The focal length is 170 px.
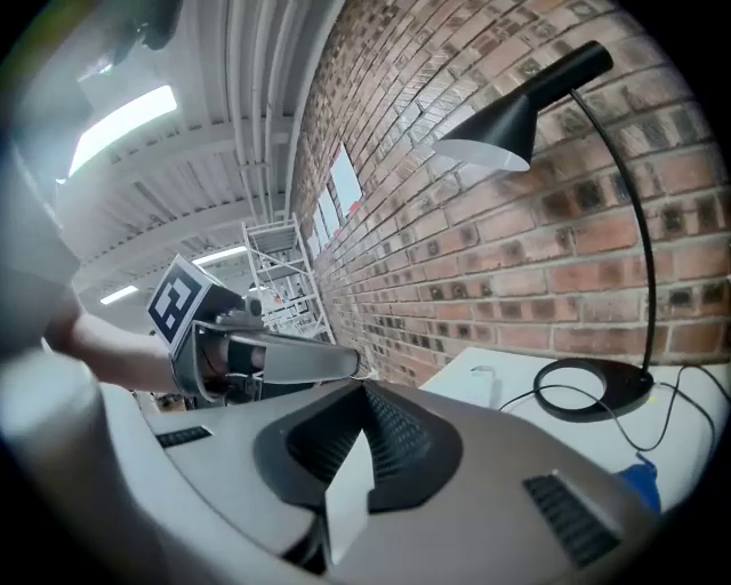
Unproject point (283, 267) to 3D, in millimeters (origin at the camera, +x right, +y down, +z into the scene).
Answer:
(-892, -253, 1816)

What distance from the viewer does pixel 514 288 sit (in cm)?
28.7

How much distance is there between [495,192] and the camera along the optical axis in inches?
10.32

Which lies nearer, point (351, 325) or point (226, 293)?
point (226, 293)

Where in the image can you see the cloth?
(644, 480)

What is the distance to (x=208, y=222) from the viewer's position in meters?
2.16

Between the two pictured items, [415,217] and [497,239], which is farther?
[415,217]

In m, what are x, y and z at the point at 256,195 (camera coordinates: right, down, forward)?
(-1.538, -1.358, 2.055)

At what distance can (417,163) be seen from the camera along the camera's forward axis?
39.1 centimetres

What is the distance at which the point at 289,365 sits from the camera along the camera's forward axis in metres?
0.11

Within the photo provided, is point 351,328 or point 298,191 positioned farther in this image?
point 298,191

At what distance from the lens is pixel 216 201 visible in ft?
6.85

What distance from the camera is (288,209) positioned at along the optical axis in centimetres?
238.1

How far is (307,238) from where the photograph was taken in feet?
5.56

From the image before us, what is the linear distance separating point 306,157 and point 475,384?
1606mm

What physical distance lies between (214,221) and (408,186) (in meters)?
3.24

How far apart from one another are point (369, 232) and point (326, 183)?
1.713 ft

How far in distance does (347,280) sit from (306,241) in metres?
0.99
